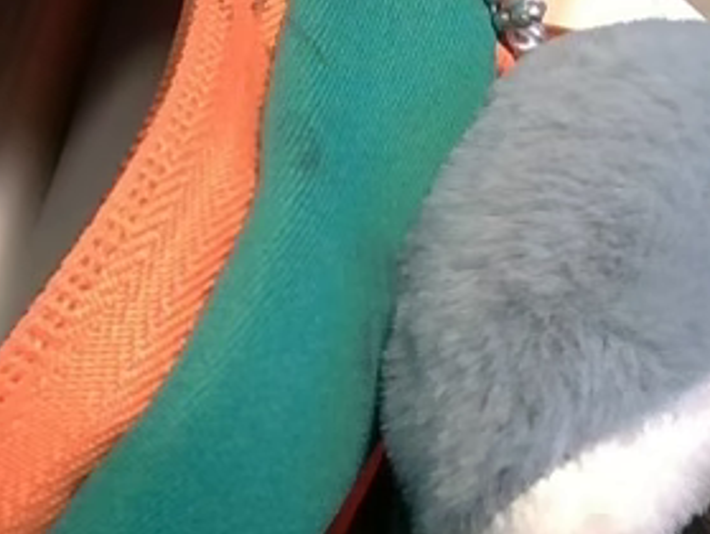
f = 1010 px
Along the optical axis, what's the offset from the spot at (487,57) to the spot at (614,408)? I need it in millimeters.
-42 mm

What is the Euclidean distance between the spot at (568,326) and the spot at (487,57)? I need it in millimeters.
49 mm

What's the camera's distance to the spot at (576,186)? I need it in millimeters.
88 mm

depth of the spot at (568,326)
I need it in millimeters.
82 mm

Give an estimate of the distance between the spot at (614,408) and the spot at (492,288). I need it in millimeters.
15 mm

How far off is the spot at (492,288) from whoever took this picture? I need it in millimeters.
85 mm

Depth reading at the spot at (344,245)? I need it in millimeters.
94 mm

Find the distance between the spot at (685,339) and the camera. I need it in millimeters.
81 mm

